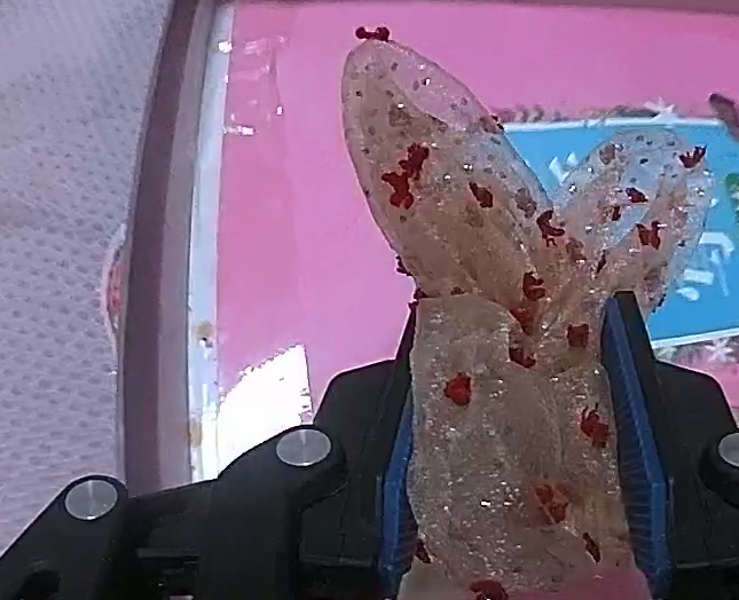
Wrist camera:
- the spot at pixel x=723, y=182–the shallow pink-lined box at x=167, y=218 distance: 18.3 centimeters
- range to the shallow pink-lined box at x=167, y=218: 19.1 centimeters
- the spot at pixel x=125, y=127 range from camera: 21.5 centimeters
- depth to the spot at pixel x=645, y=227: 12.2 centimeters
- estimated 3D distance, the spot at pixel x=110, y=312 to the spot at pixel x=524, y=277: 13.0 centimeters
